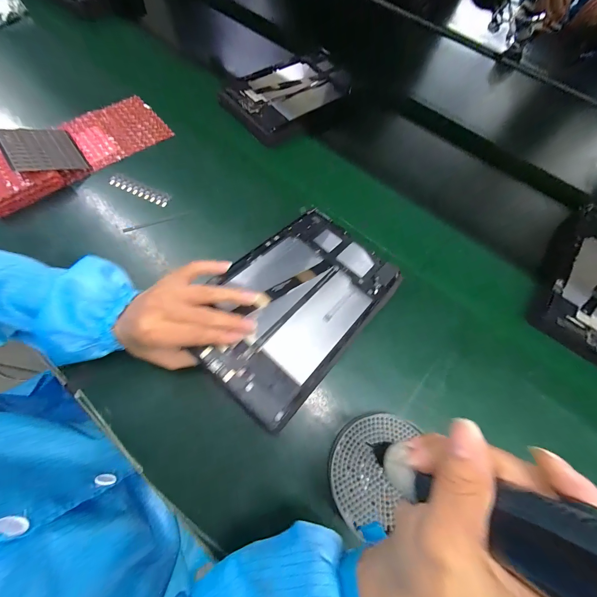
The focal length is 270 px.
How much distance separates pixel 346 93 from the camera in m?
0.491

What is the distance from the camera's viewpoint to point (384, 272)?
13.21 inches

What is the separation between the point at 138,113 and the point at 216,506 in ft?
1.908

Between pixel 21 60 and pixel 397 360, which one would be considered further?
pixel 21 60

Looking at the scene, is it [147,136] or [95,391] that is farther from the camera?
[147,136]

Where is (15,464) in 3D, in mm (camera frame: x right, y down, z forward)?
(-254, 149, 240)

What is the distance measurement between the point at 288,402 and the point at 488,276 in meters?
0.341

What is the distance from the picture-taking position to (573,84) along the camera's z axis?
70.8cm

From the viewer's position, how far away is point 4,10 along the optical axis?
0.552 meters

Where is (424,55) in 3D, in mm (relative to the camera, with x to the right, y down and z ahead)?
(377, -727, 800)

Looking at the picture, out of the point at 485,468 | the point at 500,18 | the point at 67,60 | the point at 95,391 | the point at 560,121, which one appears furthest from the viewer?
the point at 560,121

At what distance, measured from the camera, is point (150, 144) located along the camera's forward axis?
0.434 m

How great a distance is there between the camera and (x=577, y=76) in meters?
0.697

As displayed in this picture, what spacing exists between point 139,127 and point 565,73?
1.053m

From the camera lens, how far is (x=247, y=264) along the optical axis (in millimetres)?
306

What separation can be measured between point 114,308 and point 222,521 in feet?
0.789

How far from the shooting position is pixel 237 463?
0.300 m

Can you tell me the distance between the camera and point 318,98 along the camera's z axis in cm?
48.3

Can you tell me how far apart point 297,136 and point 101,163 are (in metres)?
0.320

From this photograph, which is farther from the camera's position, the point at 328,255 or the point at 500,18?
the point at 500,18

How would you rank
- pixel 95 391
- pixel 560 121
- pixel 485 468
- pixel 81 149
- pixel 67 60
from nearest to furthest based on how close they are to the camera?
pixel 485 468 → pixel 95 391 → pixel 81 149 → pixel 67 60 → pixel 560 121

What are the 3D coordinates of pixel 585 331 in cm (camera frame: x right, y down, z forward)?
(35.9, 4.1, 33.5)

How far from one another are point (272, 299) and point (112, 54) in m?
0.684
